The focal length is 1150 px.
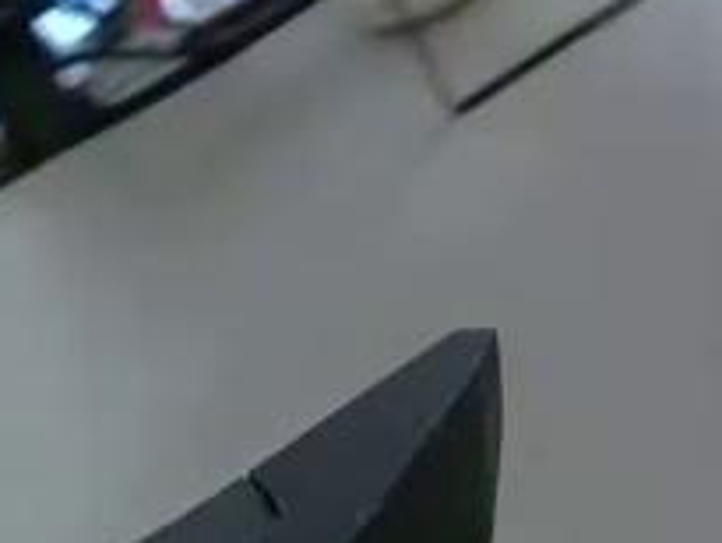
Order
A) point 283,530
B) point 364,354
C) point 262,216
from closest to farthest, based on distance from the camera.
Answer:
point 283,530, point 364,354, point 262,216

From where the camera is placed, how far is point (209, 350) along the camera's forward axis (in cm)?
44.6

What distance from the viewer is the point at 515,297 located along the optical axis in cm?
37.1

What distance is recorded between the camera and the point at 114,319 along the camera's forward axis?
511 millimetres

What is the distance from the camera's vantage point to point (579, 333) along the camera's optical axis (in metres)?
0.338

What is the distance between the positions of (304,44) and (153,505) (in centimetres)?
35.8

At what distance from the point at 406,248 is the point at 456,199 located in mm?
29

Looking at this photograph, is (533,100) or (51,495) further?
(533,100)

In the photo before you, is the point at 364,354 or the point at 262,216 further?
the point at 262,216

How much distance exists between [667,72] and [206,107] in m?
0.310

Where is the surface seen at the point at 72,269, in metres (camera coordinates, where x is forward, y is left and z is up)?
(0.577, 0.126, 0.002)

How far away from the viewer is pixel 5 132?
719mm

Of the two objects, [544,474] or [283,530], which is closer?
[283,530]

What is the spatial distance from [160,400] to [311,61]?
0.896 feet

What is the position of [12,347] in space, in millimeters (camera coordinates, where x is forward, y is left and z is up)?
(539, 141, -31)

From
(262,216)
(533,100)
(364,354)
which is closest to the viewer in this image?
(364,354)

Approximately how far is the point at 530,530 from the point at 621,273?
3.82 inches

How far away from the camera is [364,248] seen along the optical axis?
1.470ft

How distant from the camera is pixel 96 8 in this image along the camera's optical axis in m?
0.784

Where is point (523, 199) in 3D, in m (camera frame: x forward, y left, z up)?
(0.417, -0.059, 0.026)

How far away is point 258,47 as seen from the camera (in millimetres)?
719

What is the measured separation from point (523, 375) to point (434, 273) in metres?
0.078

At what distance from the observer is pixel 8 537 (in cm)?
41.5
